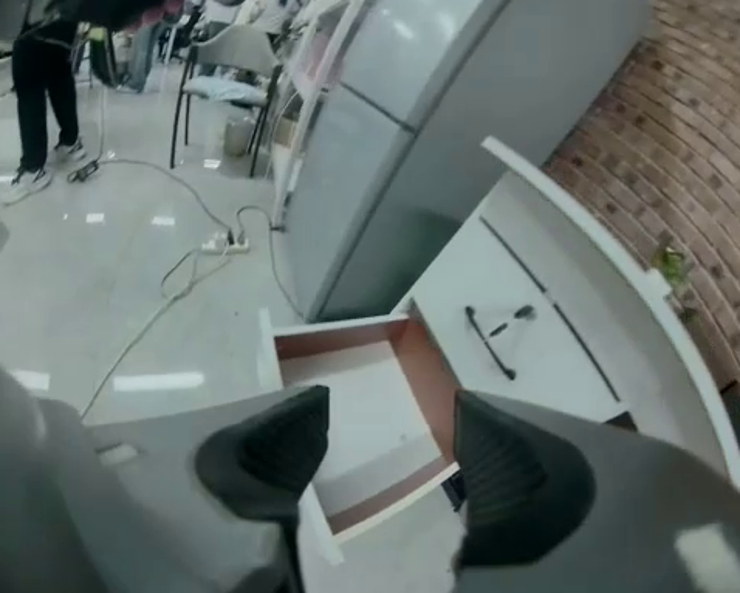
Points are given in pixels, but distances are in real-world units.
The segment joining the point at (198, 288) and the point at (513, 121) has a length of 41.7 inches.
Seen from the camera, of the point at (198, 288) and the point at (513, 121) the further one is the point at (198, 288).
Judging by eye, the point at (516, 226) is 10.4 inches from the camera.
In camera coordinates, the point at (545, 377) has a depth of 9.2 inches.
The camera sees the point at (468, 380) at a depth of 12.9 inches.
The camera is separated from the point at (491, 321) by 11.5 inches.
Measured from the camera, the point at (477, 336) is 12.3 inches away.
